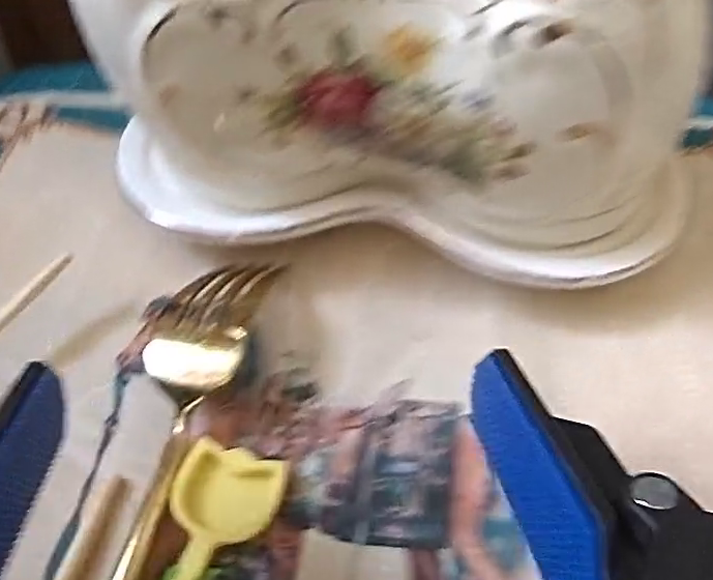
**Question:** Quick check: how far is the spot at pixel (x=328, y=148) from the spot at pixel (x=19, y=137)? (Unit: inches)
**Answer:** 6.3 in

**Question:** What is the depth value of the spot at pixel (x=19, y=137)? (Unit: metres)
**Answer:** 0.241 m

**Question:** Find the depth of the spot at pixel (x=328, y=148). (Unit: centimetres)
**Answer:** 16.4 cm

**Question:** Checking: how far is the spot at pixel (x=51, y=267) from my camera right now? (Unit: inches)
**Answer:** 7.7 in

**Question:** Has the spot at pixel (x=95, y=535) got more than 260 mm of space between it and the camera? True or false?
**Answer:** false

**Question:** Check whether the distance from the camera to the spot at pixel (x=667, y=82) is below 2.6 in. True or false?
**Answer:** false

